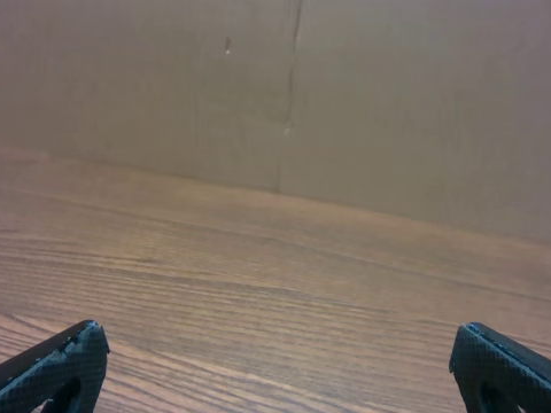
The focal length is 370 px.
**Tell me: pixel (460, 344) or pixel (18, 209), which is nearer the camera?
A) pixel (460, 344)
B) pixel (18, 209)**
A

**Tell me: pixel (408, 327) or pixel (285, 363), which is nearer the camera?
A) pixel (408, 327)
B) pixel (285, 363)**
B

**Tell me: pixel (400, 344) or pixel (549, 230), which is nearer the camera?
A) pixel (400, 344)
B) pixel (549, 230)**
A

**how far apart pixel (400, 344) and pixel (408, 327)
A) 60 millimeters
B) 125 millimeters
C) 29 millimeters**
C

